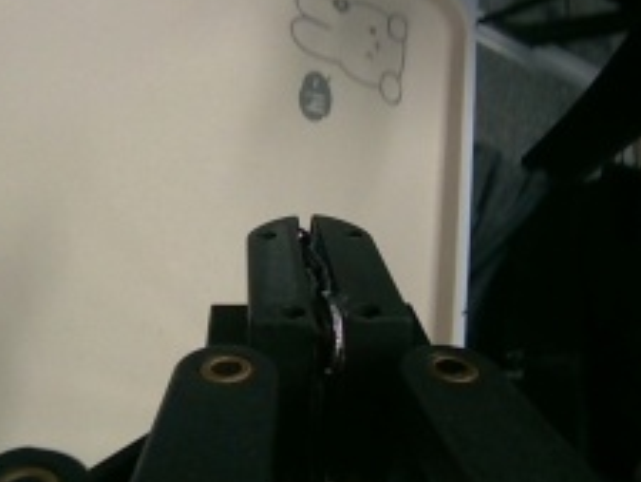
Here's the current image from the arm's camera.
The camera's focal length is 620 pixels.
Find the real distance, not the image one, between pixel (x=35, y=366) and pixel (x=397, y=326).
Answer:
18 centimeters
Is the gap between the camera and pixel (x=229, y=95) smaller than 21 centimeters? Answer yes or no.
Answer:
no
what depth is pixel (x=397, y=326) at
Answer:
8 centimeters
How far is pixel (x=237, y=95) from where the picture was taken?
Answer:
31 centimeters
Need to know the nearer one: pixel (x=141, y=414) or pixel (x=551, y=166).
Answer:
pixel (x=141, y=414)
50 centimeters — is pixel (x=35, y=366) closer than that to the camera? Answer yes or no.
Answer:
yes
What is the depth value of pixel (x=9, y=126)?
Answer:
25 centimeters
